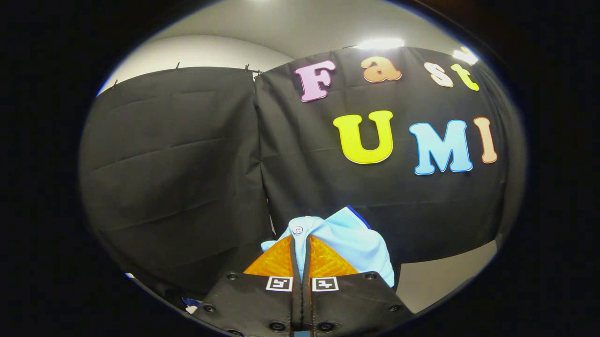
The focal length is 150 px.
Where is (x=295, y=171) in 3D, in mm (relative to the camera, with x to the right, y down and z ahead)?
(-52, -22, 894)

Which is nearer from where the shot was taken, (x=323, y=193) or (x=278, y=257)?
(x=278, y=257)

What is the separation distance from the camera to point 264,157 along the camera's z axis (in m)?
0.92

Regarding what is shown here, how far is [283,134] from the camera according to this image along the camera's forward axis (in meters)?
0.90

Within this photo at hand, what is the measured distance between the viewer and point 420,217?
63.4cm

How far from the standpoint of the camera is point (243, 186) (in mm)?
837

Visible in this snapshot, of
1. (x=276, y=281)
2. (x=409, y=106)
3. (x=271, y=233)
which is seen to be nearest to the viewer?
(x=276, y=281)

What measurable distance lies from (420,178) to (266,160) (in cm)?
89.6

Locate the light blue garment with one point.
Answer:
(354,241)

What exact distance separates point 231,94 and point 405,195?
128.6 cm

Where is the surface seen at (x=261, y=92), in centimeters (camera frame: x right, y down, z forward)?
(-31.0, -67.6, 92.6)

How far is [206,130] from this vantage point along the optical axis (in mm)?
696

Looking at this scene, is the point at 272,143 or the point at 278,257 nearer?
the point at 278,257

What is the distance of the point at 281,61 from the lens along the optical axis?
135.7 centimetres

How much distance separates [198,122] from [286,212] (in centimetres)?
80.5

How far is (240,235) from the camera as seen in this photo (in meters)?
0.79

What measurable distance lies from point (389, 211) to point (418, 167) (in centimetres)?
31.4

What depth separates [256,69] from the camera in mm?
1053
